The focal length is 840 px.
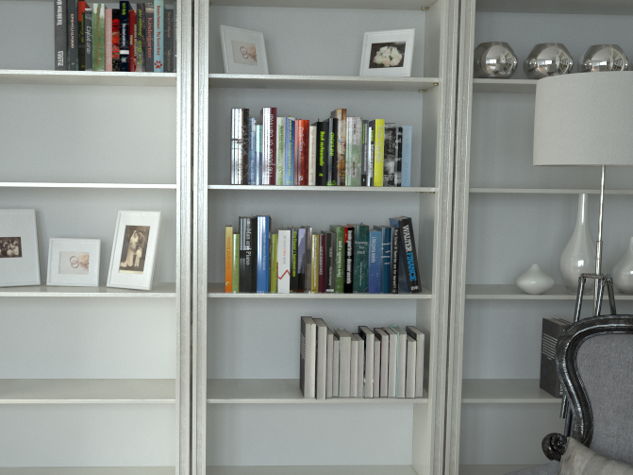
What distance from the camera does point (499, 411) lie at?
12.0ft

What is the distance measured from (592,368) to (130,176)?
6.26ft

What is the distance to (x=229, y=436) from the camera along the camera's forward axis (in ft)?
11.5

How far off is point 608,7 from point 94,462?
110 inches

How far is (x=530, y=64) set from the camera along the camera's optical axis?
3.25 meters

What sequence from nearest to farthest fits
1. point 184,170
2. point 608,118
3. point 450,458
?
point 608,118 → point 184,170 → point 450,458

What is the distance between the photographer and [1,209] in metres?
3.21

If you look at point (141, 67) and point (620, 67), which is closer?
point (141, 67)

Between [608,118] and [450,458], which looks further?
[450,458]

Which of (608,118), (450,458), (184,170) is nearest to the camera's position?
(608,118)

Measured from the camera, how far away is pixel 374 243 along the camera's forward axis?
3.22 metres

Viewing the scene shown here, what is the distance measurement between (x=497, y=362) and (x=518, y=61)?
4.15 ft

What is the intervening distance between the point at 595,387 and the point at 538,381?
3.56ft

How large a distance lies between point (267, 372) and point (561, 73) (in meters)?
1.66

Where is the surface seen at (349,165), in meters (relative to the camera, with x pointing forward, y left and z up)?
(3.20, -0.12, 0.27)

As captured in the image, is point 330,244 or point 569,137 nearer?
point 569,137

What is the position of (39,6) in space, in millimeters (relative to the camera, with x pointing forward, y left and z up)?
(3304, 1108, 924)

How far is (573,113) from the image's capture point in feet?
8.40

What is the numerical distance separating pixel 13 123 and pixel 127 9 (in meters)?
0.71

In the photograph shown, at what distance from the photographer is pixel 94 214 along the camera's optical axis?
3387 millimetres

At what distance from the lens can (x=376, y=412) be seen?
11.8 ft

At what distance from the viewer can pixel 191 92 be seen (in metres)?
3.12

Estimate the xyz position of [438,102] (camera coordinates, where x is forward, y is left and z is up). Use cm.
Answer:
(318, -45, 50)
